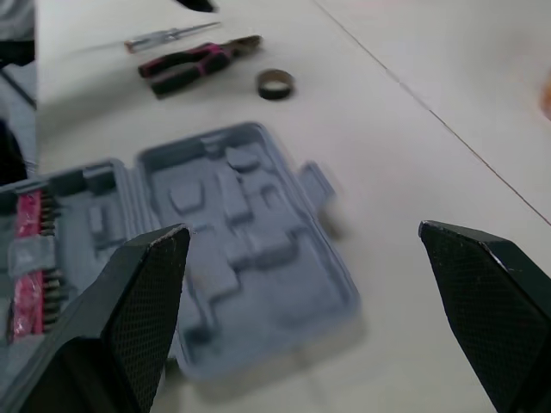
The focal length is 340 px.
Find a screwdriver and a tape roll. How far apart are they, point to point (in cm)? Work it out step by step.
Screwdriver: pixel (153, 39), depth ≈ 43.7 cm
Tape roll: pixel (274, 82), depth ≈ 38.2 cm
Gap in the image plane ≈ 17.6 cm
Depth gap = 43.7 - 38.2 = 5.5 cm
Total distance = sqrt(gap in the image plane^2 + depth gap^2) = sqrt(17.6^2 + 5.5^2) = 18.4 cm
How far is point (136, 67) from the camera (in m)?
0.41
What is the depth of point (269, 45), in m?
0.43
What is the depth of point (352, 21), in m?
0.47
